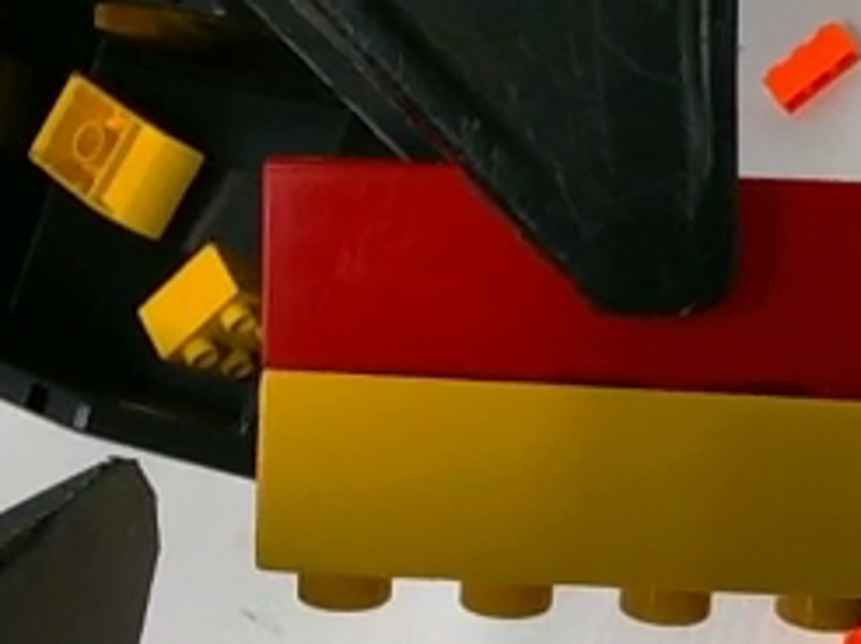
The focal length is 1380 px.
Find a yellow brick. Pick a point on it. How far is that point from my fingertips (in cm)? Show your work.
Where the fingertips would meet: at (518, 504), depth ≈ 14.9 cm
Yellow brick: at (463, 481), depth ≈ 12.3 cm
Ahead = object depth - fingertip depth = 12.3 - 14.9 = -2.6 cm
Right of the fingertips ≈ -0.4 cm
Down from the fingertips ≈ -0.5 cm
Distance = sqrt(ahead^2 + right^2 + down^2) = sqrt((-2.6)^2 + (-0.4)^2 + (-0.5)^2) = 2.7 cm
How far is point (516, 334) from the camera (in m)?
0.124
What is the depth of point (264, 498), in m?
0.125
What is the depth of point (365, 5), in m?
0.111
